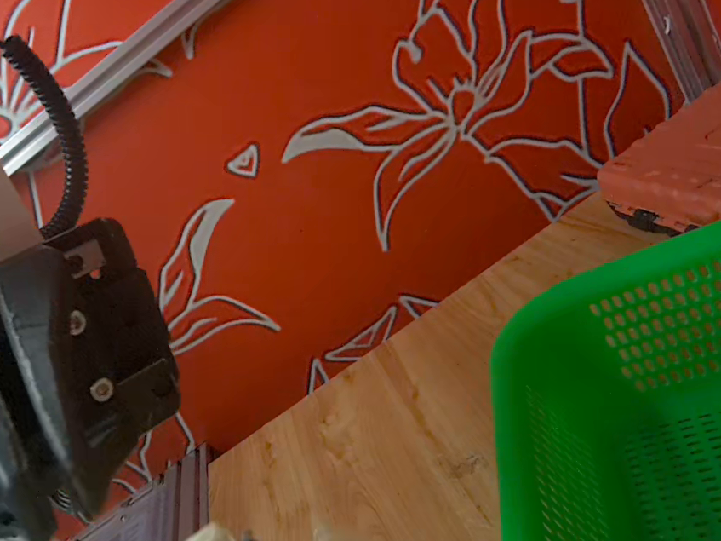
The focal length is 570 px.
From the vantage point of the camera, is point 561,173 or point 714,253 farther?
point 561,173

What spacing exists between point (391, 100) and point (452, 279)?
22.9 cm

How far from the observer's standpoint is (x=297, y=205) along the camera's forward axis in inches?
27.37

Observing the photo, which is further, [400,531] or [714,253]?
[400,531]

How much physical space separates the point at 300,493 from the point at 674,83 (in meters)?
0.633

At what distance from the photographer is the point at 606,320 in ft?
1.476

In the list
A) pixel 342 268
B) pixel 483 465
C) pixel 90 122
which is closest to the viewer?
pixel 483 465

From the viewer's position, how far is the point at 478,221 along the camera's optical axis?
0.768 metres

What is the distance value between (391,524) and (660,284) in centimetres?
26.4

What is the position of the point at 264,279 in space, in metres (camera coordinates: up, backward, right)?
(-0.009, -0.710, -0.125)

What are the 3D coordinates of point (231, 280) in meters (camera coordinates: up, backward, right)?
(-0.011, -0.699, -0.164)

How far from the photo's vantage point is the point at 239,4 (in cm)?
60.8

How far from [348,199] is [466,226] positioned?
157 millimetres

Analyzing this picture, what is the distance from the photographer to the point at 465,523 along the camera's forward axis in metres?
0.468

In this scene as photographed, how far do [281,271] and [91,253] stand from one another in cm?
53.6

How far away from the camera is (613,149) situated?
2.596 ft

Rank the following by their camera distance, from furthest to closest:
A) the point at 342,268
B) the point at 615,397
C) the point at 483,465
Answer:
the point at 342,268, the point at 483,465, the point at 615,397

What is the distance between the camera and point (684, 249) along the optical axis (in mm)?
428

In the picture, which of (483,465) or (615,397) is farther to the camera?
(483,465)

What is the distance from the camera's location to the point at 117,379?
0.528 feet

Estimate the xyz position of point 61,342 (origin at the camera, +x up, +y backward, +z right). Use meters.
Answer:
(-0.017, -0.133, -0.076)

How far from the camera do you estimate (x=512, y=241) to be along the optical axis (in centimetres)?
79.1

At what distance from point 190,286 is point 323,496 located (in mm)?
280
